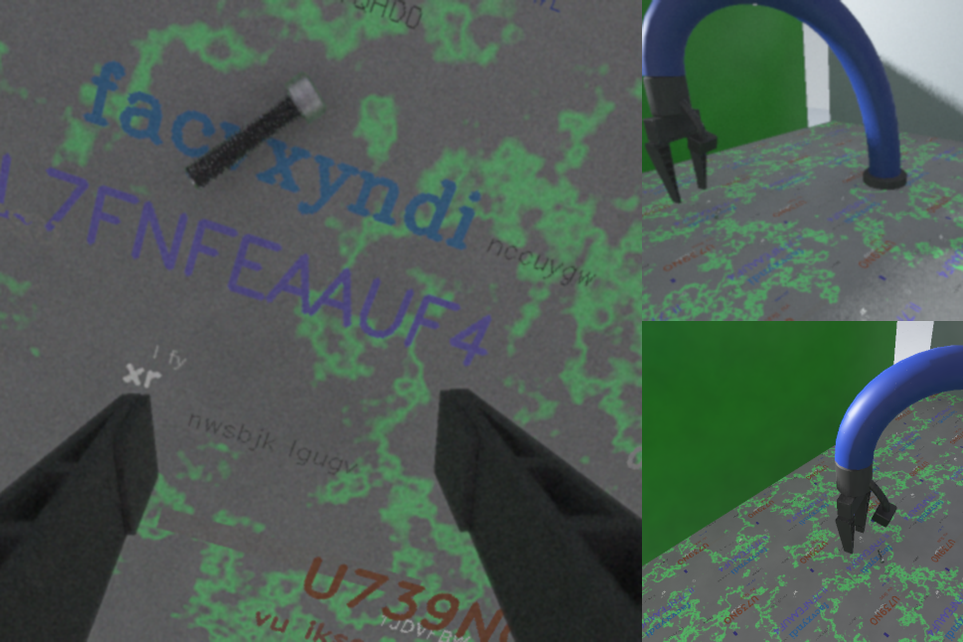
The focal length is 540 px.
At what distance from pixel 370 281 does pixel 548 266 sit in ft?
0.136

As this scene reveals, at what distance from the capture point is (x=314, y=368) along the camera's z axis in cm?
13.5

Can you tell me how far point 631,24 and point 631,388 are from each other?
3.27 inches

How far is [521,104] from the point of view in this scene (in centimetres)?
11.9

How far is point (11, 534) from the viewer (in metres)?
0.060

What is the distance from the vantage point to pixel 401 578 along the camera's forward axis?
0.514 ft

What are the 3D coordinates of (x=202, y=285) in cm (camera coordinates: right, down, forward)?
(-2.8, -0.8, 12.7)

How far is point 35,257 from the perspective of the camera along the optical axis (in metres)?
0.123

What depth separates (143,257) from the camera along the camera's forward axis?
12.4cm

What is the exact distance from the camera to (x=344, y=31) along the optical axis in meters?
0.113

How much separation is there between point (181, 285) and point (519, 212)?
0.080 meters

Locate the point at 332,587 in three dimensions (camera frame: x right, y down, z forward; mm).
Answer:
(3, 77, 157)

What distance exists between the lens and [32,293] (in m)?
0.125

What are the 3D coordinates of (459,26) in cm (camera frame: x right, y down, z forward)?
(2.8, -6.1, 11.4)

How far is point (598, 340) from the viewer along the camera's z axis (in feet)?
0.450

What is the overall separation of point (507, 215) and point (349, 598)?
0.375 feet
